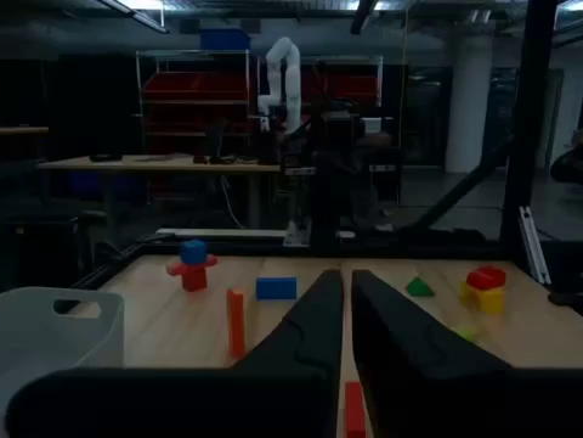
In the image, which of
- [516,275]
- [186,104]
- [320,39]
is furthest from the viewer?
[320,39]

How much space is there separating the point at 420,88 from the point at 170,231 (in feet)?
14.017

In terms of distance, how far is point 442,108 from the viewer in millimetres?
4543

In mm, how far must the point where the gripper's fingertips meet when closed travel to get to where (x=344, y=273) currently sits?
596

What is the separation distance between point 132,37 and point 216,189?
5.537 ft

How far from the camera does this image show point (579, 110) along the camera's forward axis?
420.4 cm

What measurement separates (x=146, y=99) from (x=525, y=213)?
3706mm

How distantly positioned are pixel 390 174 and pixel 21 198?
12.238 ft

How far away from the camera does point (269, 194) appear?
346.0 cm

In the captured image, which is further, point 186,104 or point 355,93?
point 355,93

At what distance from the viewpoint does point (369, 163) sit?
0.598 m

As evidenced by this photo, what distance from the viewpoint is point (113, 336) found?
40.3 centimetres

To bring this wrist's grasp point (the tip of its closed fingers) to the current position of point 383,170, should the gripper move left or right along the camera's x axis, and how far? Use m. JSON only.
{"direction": "right", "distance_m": 0.126}

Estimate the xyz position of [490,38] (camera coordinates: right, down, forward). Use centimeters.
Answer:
(231.4, -210.4, 444.1)

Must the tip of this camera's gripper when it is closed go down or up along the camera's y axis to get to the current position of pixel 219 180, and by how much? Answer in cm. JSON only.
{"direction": "up", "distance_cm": 35.2}

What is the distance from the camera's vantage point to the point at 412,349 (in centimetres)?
6.3

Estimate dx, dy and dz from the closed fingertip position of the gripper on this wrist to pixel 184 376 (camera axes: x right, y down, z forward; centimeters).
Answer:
(-2.6, -0.6, -7.3)

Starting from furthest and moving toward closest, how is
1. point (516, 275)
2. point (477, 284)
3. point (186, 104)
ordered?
point (186, 104)
point (516, 275)
point (477, 284)

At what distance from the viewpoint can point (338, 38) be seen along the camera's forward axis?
4.370 meters

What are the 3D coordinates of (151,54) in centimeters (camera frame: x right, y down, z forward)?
(-134.5, -158.3, 385.7)

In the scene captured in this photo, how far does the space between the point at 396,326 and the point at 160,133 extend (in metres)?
4.016

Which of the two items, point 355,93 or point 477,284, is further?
point 355,93

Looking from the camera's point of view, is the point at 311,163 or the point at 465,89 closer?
the point at 311,163

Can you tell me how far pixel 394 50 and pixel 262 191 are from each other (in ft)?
7.998

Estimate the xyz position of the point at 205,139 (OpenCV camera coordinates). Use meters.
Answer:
(-0.768, -0.717, 3.601)

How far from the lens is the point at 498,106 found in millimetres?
4566

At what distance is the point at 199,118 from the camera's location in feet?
12.436
